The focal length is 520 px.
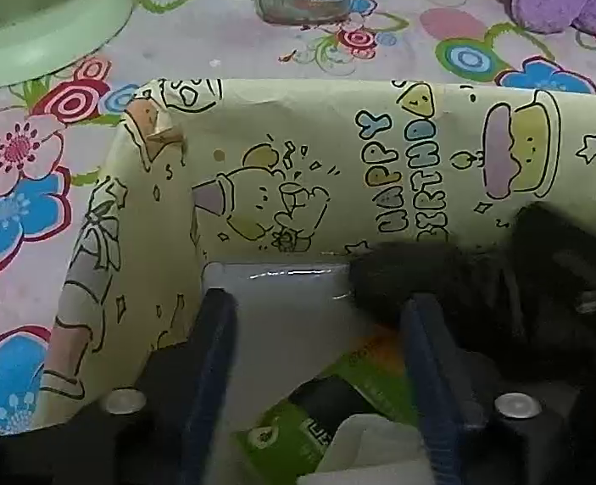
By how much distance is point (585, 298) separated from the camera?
0.096 m

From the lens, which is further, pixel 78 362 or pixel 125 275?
pixel 125 275

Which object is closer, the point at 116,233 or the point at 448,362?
the point at 448,362

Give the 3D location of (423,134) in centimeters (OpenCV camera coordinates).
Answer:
(4.2, -3.5, 16.7)

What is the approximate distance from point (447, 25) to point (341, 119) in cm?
27.5

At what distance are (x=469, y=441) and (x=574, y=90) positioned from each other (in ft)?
1.118

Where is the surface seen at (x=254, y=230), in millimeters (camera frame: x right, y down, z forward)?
(-16, -5, 199)

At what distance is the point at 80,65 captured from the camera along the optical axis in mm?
337

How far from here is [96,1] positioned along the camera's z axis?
0.360 m

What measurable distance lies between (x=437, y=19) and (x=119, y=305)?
358 millimetres

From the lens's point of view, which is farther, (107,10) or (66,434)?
(107,10)

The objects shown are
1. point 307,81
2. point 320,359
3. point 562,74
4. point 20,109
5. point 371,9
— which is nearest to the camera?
point 307,81

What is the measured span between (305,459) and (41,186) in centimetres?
20.5

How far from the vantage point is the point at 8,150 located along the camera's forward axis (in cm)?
27.9

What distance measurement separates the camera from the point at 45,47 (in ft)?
1.067

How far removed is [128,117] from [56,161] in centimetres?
15.8

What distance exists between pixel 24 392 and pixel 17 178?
0.429 ft

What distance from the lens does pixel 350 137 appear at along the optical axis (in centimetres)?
16.6

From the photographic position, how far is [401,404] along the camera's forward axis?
163 millimetres

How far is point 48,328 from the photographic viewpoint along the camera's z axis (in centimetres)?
21.2

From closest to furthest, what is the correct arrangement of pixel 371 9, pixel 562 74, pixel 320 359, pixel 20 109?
pixel 320 359, pixel 20 109, pixel 562 74, pixel 371 9

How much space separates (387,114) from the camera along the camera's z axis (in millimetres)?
161

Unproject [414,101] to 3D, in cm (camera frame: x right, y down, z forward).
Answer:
(3.7, -4.4, 15.9)
